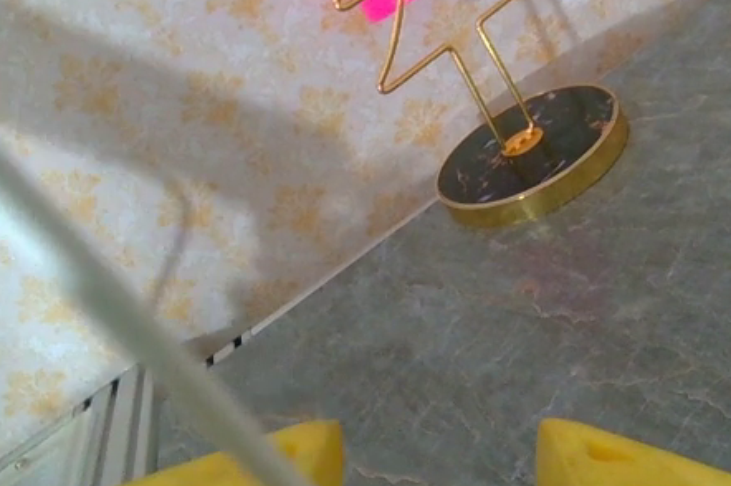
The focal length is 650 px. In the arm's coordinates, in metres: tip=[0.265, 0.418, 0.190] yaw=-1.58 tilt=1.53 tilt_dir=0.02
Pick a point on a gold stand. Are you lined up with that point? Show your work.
Gold stand: pixel (500, 179)
Going straight down, the gripper lands: below the picture
Offset right in the picture: about -0.025 m
Offset up in the picture: about 0.362 m
Picture right, in the arm's axes = (cos(yaw), sin(yaw)) = (cos(-1.58), sin(-1.58)) = (-0.009, -1.000)
Picture up, in the arm's axes = (-sin(yaw), cos(yaw)) = (1.000, -0.009)
Move = offset right * picture right + offset up * picture up = -0.025 * (-0.009, -1.000) + 0.362 * (1.000, -0.009) = (0.362, 0.022) m
New position = tip + move = (0.265, 0.418) + (0.362, 0.022) = (0.627, 0.440) m
Length of the move = sqrt(0.362^2 + 0.022^2) = 0.363 m
Lined up (within 0.02 m)? 0.363 >= 0.02, so no
